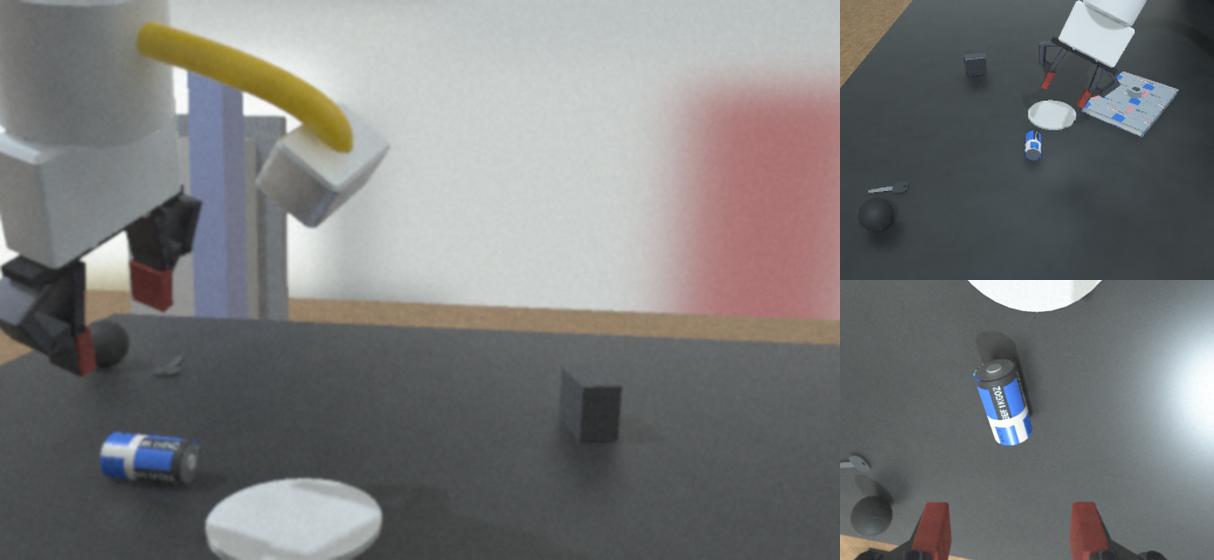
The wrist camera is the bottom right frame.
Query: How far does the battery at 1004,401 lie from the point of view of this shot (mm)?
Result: approx. 223 millimetres
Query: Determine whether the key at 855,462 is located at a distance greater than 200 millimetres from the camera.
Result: yep
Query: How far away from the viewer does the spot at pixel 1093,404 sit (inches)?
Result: approx. 9.2 inches
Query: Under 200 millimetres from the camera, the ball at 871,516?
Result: nope
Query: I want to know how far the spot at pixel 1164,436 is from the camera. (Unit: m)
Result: approx. 0.232 metres
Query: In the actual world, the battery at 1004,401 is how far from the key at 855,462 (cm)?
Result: approx. 22.6 centimetres
